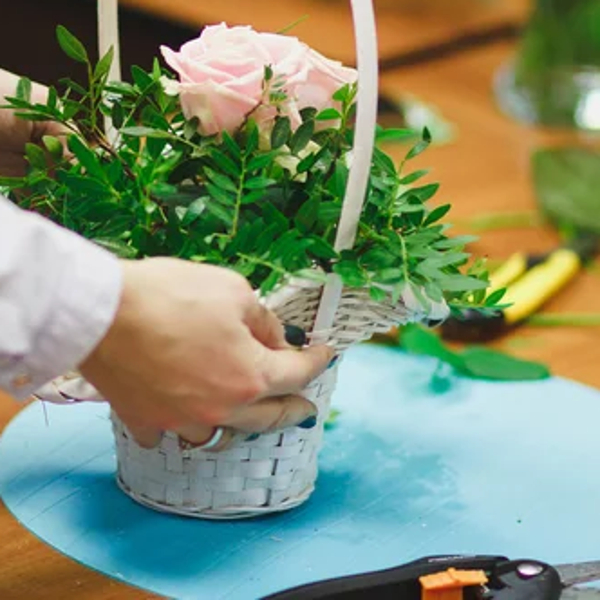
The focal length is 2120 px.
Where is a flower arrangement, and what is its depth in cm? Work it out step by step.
Location: (237, 168)
Opposite edges: (9, 100), (497, 295)
Size in pixels = √((497 − 9)² + (295 − 100)²) = 526 px
True size ≈ 30.0 cm
Depth = focal length × true size / size in pixels = 2120 × 30.0 / 526 = 120.9 cm
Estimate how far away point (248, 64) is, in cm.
119.7
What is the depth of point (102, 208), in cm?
121.0
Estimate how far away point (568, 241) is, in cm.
165.6
